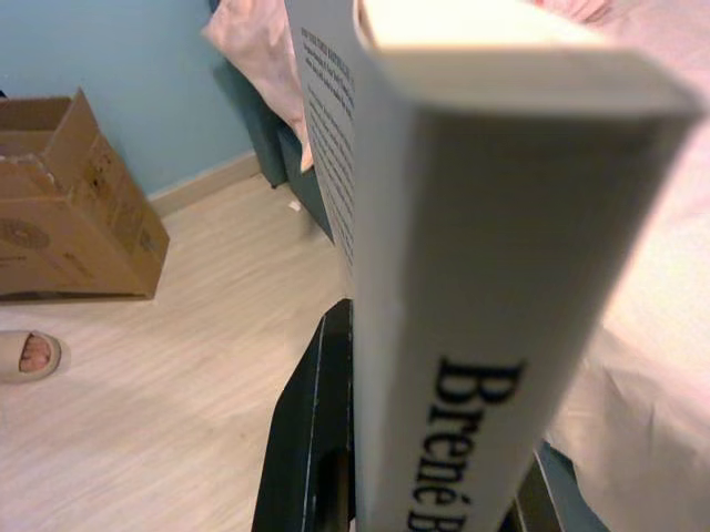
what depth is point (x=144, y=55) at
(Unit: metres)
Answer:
about 0.85 m
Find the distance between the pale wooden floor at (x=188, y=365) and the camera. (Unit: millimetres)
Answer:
about 900 mm
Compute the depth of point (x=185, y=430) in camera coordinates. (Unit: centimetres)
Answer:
about 83 cm
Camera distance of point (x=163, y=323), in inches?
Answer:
about 38 in
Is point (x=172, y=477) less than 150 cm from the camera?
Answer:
yes
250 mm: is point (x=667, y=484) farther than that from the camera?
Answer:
yes
